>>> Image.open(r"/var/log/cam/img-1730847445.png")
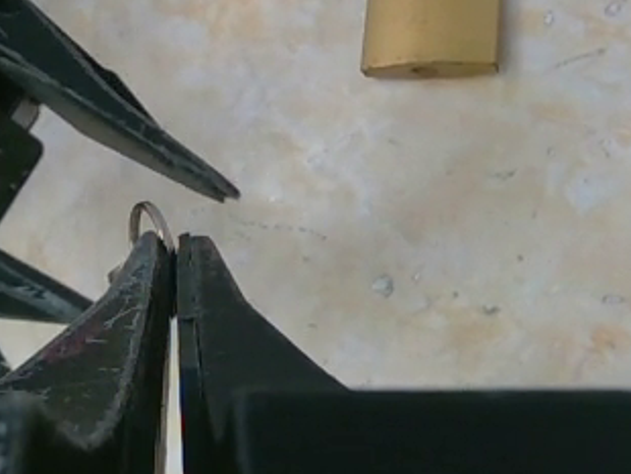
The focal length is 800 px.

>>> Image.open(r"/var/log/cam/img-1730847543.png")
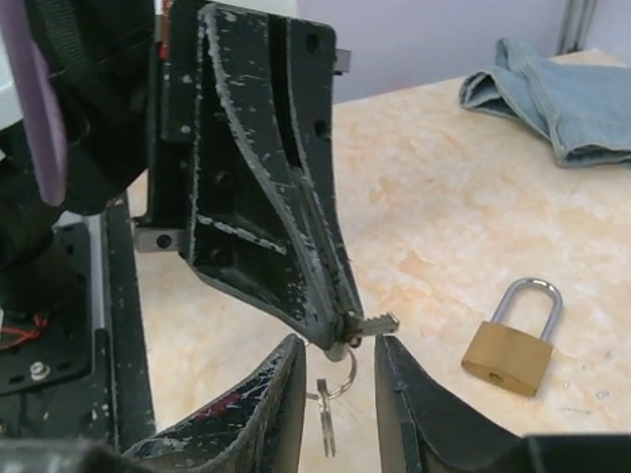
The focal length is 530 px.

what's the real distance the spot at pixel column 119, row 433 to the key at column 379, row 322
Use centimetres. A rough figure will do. about 31 cm
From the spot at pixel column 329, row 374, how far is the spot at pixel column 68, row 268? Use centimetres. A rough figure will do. about 25 cm
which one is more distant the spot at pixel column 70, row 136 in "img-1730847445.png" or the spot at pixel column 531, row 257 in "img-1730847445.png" the spot at pixel column 70, row 136 in "img-1730847445.png"
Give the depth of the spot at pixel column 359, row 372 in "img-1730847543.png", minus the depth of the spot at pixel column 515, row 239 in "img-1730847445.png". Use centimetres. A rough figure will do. 8 cm
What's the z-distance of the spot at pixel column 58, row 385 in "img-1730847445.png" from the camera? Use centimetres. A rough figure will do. about 8 cm
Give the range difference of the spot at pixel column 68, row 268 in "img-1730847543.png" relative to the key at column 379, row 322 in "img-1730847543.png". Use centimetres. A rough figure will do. about 32 cm
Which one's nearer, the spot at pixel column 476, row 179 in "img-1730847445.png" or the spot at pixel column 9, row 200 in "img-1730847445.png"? the spot at pixel column 9, row 200 in "img-1730847445.png"
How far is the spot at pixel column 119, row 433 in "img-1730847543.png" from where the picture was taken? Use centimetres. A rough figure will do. about 39 cm
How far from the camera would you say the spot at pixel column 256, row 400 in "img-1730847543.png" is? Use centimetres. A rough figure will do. about 10 cm
